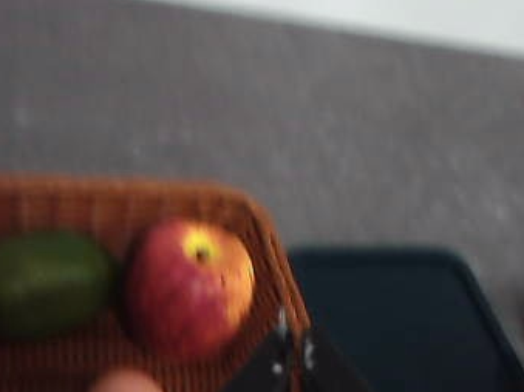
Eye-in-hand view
Looking through the camera, which side of the green fruit at (36, 286) does the red apple not sit on, left or right?
(A) left
(B) right

(A)

In the camera's view, should the gripper head left or right to get from the red apple to the green fruit at (36, 286)?
(A) left
(B) right

(A)

